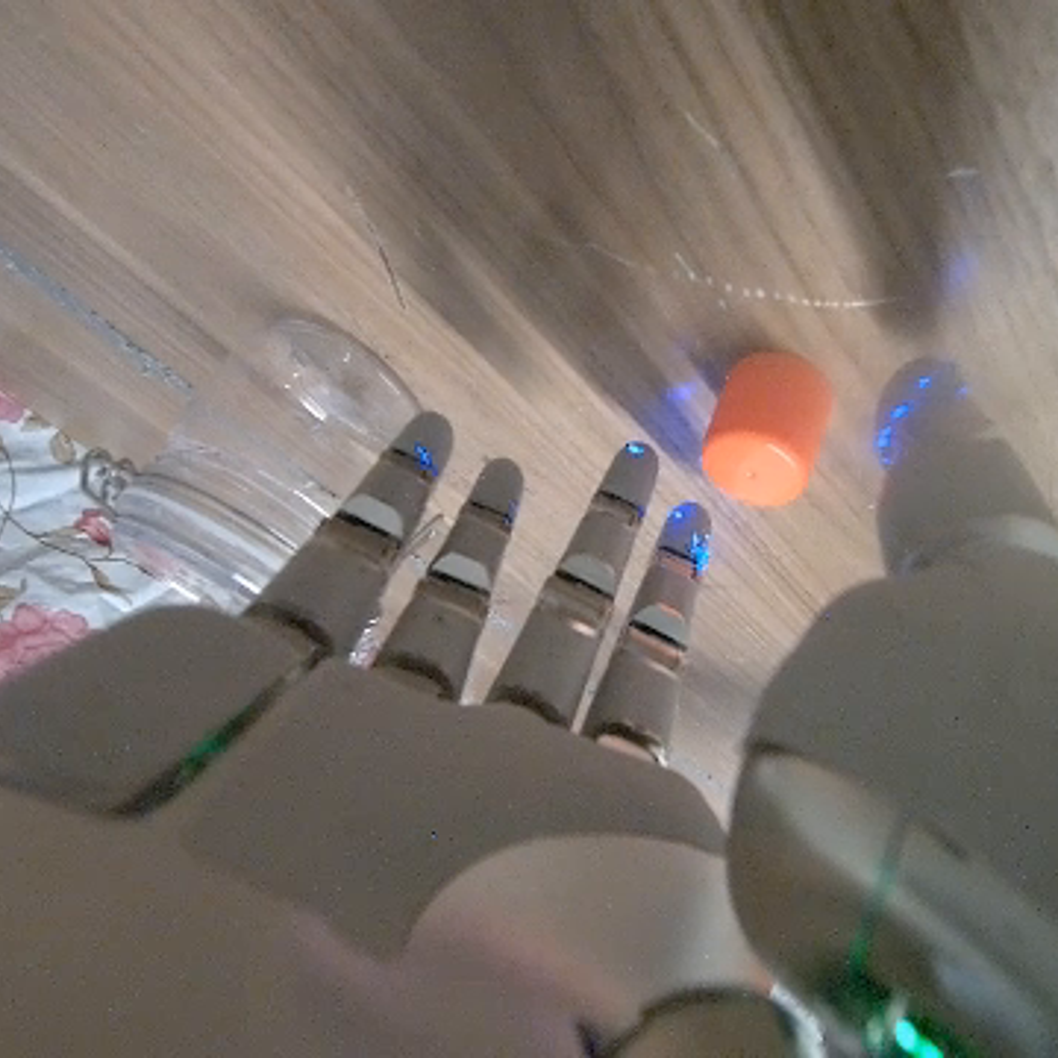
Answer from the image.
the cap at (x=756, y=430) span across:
0.025 m
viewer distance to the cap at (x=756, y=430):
0.146 m
